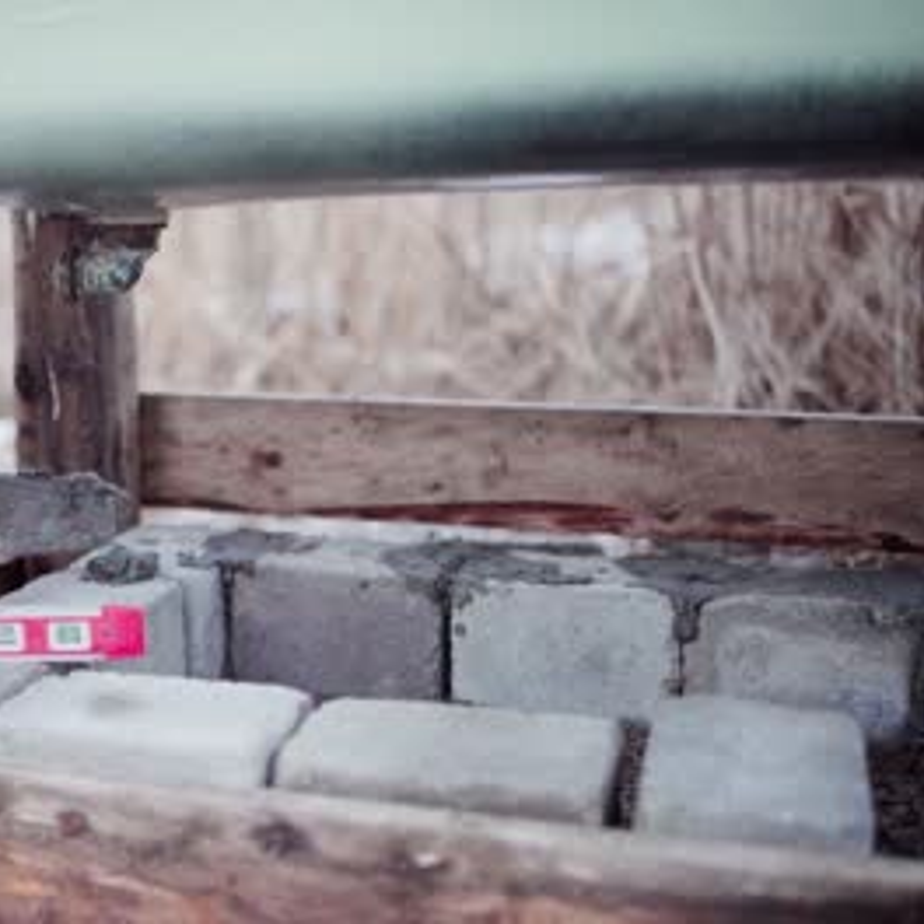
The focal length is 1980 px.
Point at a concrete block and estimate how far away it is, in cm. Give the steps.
Pixel: (456, 757)
Opposite edges: (288, 747), (614, 771)
Size in pixels = sqrt((614 - 288)^2 + (771 - 747)^2) = 327 px
Actual size: about 21.4 cm
Distance from the camera = focal length * actual size / size in pixels = 1980 * 21.4 / 327 = 129.6 cm
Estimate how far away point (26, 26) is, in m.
1.297
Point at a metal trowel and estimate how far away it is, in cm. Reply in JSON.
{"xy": [33, 512], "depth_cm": 160.0}
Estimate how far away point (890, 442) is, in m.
1.674
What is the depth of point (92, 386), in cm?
187.1
